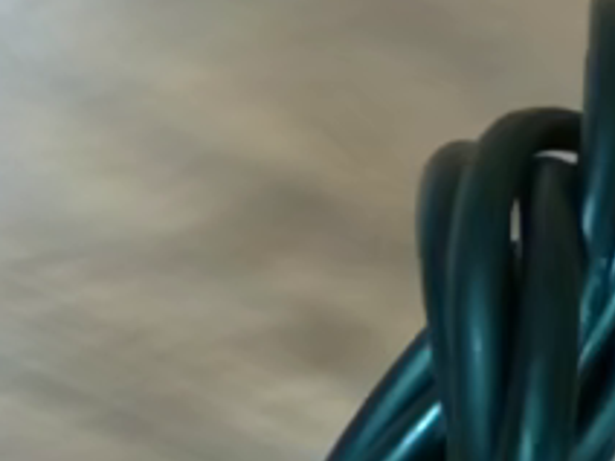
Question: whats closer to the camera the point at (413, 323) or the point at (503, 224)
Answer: The point at (503, 224).

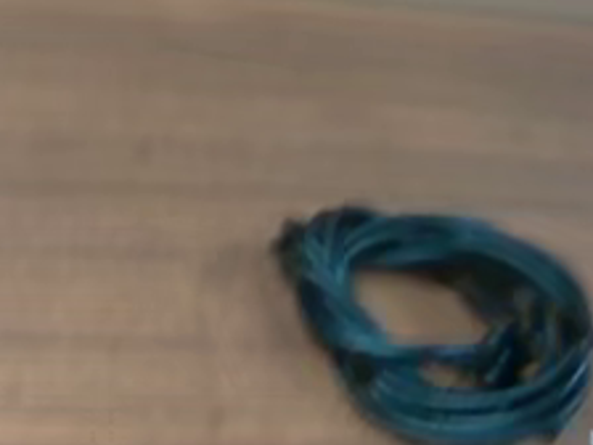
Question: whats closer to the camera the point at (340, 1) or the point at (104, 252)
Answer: The point at (104, 252).

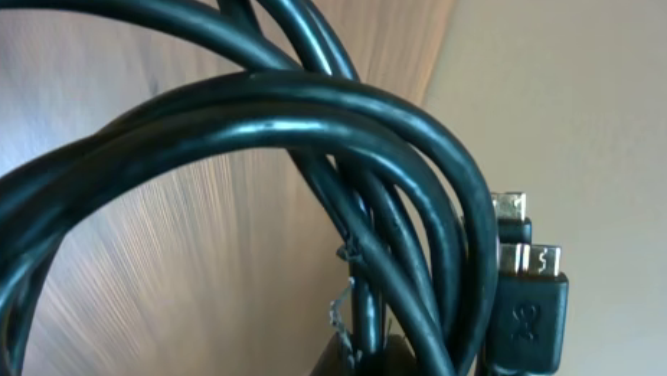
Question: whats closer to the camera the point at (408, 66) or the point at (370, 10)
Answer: The point at (370, 10).

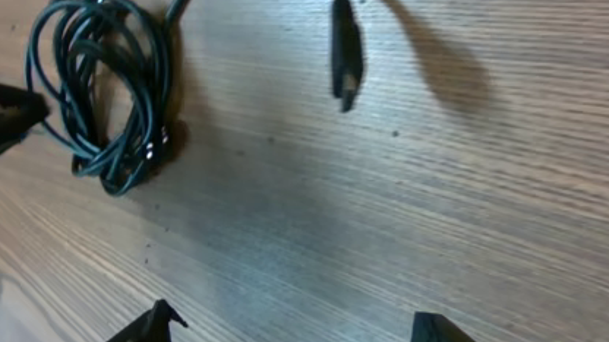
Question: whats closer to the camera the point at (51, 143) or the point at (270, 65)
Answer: The point at (270, 65).

